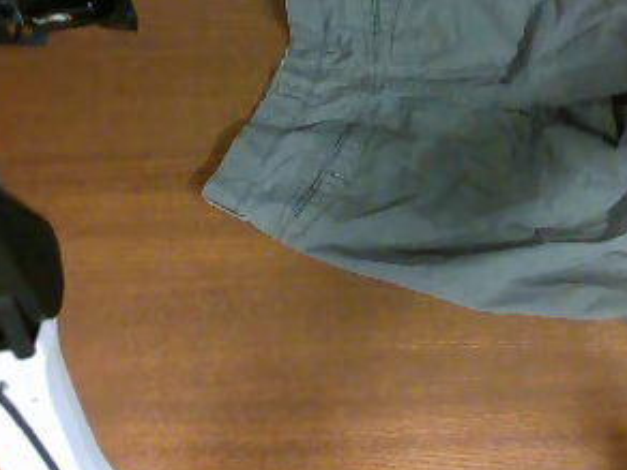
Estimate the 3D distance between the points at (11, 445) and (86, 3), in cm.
30.9
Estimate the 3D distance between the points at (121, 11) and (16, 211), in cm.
24.7
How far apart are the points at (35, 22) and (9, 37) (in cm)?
5.9
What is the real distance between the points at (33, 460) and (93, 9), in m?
0.32
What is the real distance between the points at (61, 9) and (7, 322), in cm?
26.0
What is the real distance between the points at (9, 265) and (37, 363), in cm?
9.0
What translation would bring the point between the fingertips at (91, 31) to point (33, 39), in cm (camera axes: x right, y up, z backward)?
-4.2, -0.9, 2.0
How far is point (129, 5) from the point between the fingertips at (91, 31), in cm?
5.0
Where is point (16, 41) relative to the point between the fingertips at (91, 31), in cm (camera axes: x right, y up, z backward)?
-4.6, -1.3, 4.5
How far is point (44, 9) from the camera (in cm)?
72.3
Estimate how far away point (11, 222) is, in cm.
52.3
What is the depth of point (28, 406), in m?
0.59
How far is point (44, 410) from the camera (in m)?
0.60
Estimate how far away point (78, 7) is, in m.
0.72
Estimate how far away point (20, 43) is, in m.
0.79
